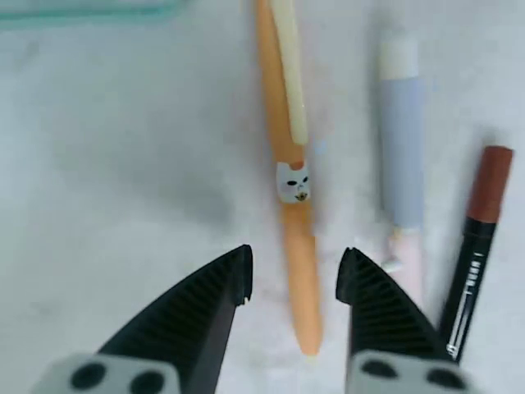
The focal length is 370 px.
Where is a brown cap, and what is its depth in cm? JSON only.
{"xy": [491, 185], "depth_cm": 12.9}
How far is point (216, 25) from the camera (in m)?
0.114
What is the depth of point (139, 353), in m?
0.082
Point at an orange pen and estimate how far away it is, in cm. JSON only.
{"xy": [291, 188], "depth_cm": 12.9}
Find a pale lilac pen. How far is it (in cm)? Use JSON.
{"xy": [403, 171], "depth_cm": 13.2}
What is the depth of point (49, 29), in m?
0.109
